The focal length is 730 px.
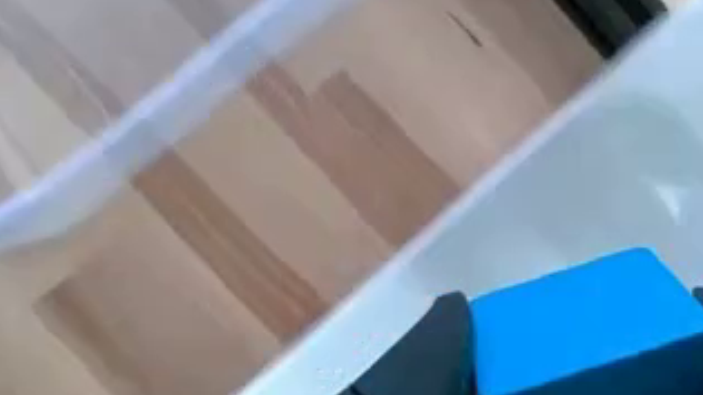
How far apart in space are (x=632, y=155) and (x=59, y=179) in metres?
0.177

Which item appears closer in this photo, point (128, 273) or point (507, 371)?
point (507, 371)

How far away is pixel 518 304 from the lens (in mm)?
97

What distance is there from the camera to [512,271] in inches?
8.96

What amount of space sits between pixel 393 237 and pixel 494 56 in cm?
6.9

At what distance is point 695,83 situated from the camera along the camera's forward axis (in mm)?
198

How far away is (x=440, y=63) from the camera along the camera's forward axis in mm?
236

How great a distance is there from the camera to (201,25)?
9.32 inches

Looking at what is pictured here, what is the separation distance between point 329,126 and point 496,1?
0.070 metres

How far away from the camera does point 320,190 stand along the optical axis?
0.233 metres

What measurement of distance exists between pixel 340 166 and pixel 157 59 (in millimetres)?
63

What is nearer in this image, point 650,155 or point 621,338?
point 621,338

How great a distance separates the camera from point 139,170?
233 millimetres

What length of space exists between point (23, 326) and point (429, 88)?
13.8cm

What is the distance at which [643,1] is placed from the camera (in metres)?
0.220

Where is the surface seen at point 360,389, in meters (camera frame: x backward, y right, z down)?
(-0.075, 0.001, 0.020)

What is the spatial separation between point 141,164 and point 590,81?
145 millimetres

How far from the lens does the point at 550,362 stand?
82 millimetres

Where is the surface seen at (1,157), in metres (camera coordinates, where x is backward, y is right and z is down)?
(-0.233, -0.098, -0.012)

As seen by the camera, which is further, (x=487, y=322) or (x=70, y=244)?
(x=70, y=244)

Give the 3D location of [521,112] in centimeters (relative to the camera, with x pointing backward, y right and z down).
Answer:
(-23.5, 5.7, -2.8)
